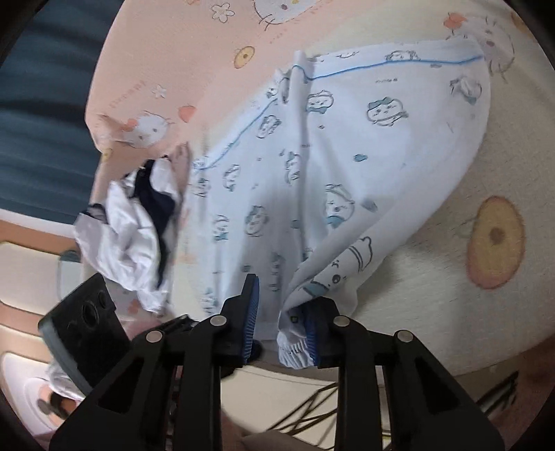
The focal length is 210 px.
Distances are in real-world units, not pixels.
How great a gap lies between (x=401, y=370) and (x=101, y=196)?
0.777 m

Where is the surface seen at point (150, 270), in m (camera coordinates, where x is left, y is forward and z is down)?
(0.279, 0.407, 0.085)

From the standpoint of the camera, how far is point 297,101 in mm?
197

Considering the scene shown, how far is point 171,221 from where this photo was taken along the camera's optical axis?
436 millimetres

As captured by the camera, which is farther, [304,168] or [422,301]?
[304,168]

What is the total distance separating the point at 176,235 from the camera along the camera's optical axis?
0.422 meters

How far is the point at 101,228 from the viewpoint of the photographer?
0.415 m

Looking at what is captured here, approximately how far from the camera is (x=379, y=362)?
0.065 m

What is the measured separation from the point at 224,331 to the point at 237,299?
0.023m

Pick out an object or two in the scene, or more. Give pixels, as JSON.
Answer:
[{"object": "bed", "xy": [468, 295]}, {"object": "pale blue printed shorts", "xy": [330, 180]}]

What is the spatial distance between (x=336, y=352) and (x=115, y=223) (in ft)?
1.771

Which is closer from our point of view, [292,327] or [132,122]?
[292,327]

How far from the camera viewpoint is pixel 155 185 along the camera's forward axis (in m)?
0.416

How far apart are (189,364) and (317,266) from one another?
0.260 ft

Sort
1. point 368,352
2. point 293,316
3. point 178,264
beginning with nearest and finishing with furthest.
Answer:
point 368,352 < point 293,316 < point 178,264

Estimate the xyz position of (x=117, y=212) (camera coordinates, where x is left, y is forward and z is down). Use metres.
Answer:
(0.380, 0.404, -0.046)

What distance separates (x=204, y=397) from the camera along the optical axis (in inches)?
1.76

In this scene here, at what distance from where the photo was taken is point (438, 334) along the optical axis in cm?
10.2
